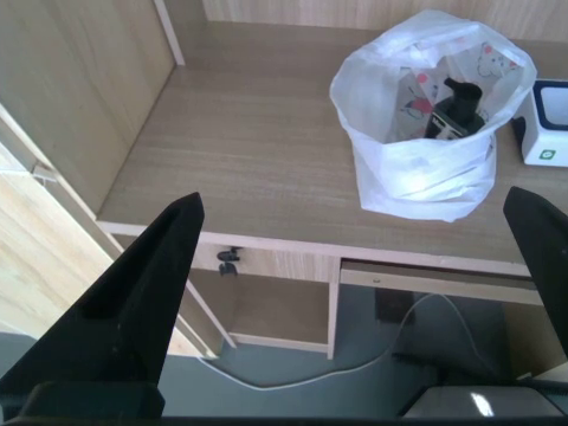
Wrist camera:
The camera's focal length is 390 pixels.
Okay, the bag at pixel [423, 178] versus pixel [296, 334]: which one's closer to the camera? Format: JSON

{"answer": "bag at pixel [423, 178]"}

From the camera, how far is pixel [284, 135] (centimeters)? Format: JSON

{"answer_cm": 58.2}

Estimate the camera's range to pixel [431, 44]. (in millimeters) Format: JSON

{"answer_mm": 594}

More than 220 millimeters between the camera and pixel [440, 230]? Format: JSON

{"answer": true}

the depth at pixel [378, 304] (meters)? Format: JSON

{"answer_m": 1.127}

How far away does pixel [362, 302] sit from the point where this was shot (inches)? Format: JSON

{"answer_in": 44.7}

